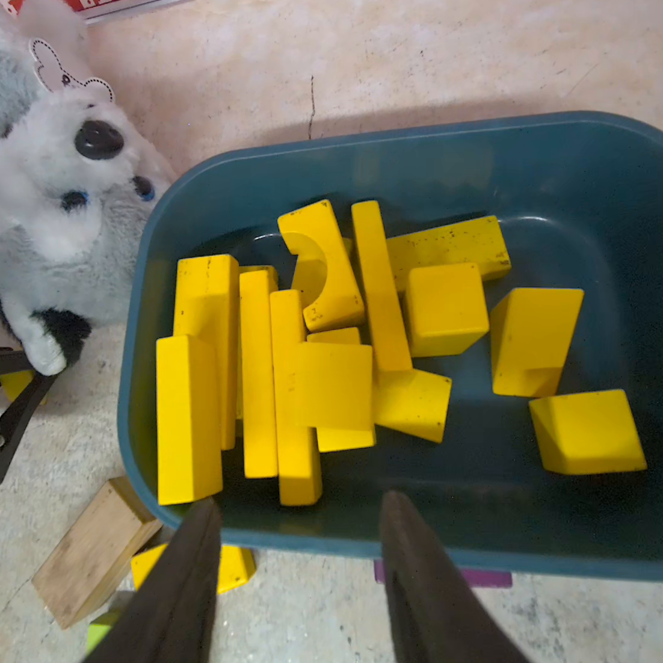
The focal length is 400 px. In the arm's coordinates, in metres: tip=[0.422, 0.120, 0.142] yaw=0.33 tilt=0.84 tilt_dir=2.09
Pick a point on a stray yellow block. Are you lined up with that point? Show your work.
Stray yellow block: at (586, 426)
Where the gripper would land if lowered vertically: (341, 500)
Gap right in the image ≈ 0.105 m
Gap up in the image ≈ 0.029 m
Image right, in the arm's axes = (cos(yaw), sin(yaw)) = (cos(0.33), sin(0.33)) = (0.946, 0.324)
Image up, in the arm's axes = (-sin(yaw), cos(yaw)) = (-0.324, 0.946)
Move = gap right × image right + gap up × image up = 0.105 × (0.946, 0.324) + 0.029 × (-0.324, 0.946) = (0.090, 0.061) m
New position = tip + move = (0.422, 0.120) + (0.090, 0.061) = (0.512, 0.181) m
Length of the move = √(0.090² + 0.061²) = 0.109 m
Lined up (within 0.02 m)? 0.109 ≥ 0.02, so no
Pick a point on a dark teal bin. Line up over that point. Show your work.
Dark teal bin: at (610, 206)
Where the gripper would land if lowered vertically: (341, 500)
Gap right in the image ≈ 0.135 m
Gap up in the image ≈ 0.125 m
Image right, in the arm's axes = (cos(yaw), sin(yaw)) = (cos(0.33), sin(0.33)) = (0.946, 0.324)
Image up, in the arm's axes = (-sin(yaw), cos(yaw)) = (-0.324, 0.946)
Move = gap right × image right + gap up × image up = 0.135 × (0.946, 0.324) + 0.125 × (-0.324, 0.946) = (0.087, 0.162) m
New position = tip + move = (0.422, 0.120) + (0.087, 0.162) = (0.509, 0.282) m
Length of the move = √(0.087² + 0.162²) = 0.184 m
Already lined up (within 0.02 m)? 0.184 ≥ 0.02, so no
